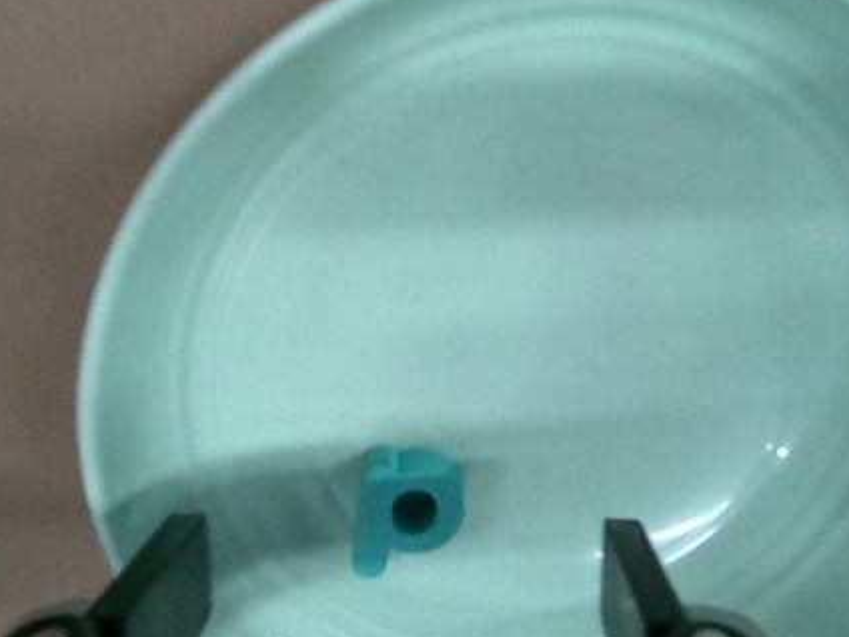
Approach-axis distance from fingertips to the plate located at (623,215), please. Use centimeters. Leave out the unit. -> 0.9
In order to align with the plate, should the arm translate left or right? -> right
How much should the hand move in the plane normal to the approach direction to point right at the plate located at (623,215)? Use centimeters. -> 4.5 right, 6.9 up
